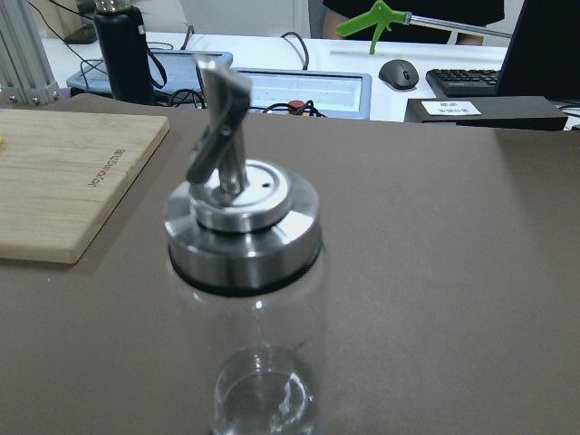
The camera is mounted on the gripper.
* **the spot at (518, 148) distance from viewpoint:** 48.9cm
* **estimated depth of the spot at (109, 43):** 65.5cm
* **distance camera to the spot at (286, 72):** 87.0cm
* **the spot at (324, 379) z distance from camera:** 26.4cm
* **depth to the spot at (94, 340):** 28.5cm
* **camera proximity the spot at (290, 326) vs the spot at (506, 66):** the spot at (290, 326)
